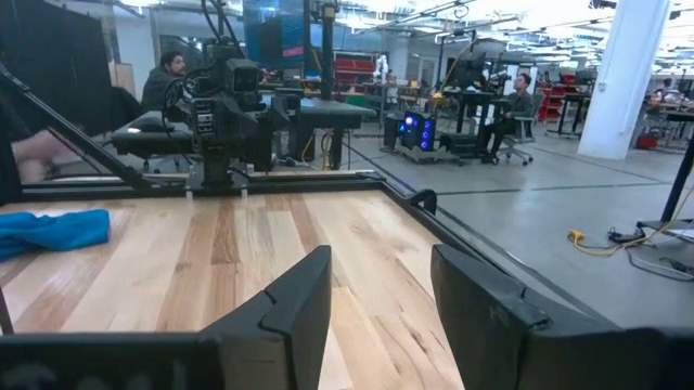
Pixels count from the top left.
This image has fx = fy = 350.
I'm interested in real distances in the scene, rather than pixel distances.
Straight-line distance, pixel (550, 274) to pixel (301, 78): 224 cm.
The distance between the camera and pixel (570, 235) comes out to 304 cm.
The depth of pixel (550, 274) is 239 cm.
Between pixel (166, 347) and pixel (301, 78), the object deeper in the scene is pixel (301, 78).
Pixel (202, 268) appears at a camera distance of 47 cm.
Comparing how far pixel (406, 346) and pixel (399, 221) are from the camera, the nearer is pixel (406, 346).
